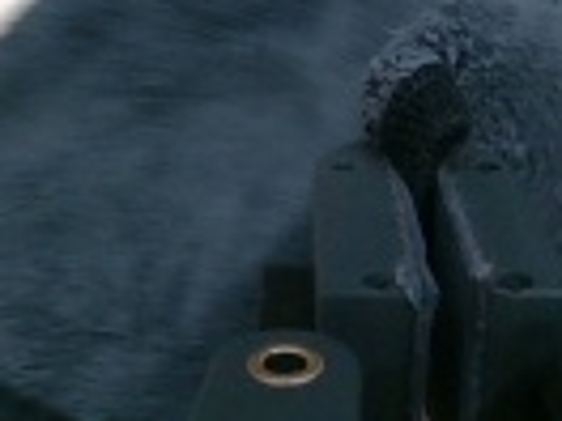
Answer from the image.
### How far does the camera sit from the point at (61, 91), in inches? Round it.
9 inches

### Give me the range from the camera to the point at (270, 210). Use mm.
211 millimeters

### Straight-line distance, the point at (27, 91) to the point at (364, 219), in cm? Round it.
16 centimeters

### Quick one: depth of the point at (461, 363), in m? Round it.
0.08 meters

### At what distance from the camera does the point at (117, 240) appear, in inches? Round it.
8 inches

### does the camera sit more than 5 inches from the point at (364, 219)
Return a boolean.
False

